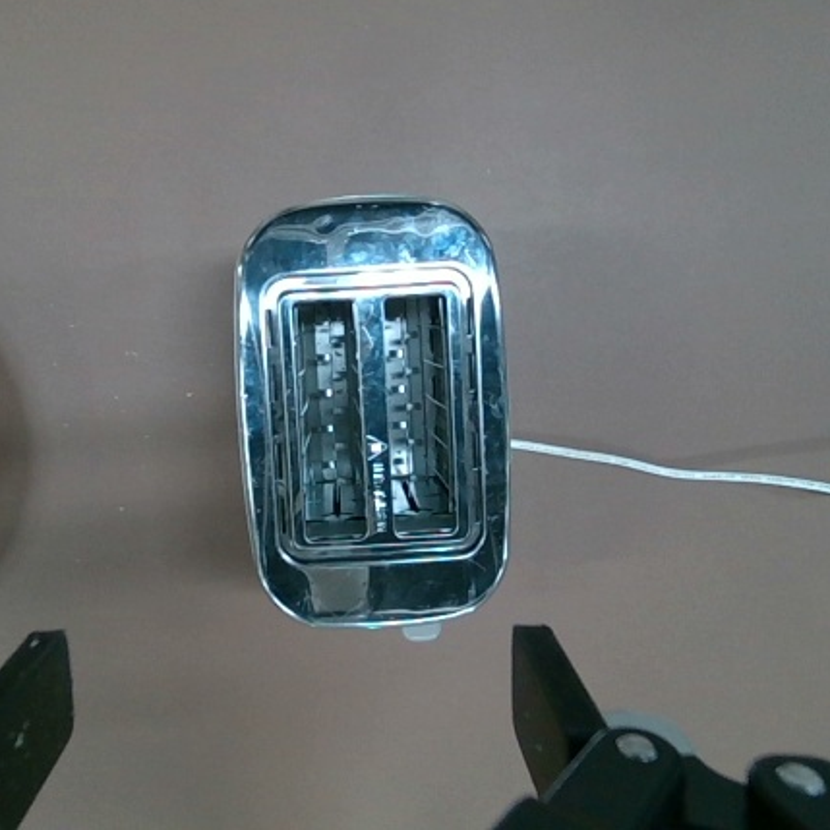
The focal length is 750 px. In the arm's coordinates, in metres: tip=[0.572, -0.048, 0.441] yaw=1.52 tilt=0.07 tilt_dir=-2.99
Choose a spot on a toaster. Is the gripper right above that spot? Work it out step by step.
Toaster: pixel (372, 413)
Spot straight below the gripper: (327, 432)
Offset right in the image ~ 0.028 m
Offset up in the image ~ 0.020 m
Image right, in the arm's axes = (cos(yaw), sin(yaw)) = (cos(1.52), sin(1.52)) = (0.051, 0.999)
Image up, in the arm's axes = (-sin(yaw), cos(yaw)) = (-0.999, 0.051)
Move = offset right * image right + offset up * image up = 0.028 * (0.051, 0.999) + 0.020 * (-0.999, 0.051) = (-0.019, 0.029) m
Target = tip + move = (0.572, -0.048) + (-0.019, 0.029) = (0.553, -0.019) m
Distance to move = sqrt((-0.019)**2 + 0.029**2) = 0.035 m
Lined up (within 0.02 m)? 0.035 >= 0.02, so no
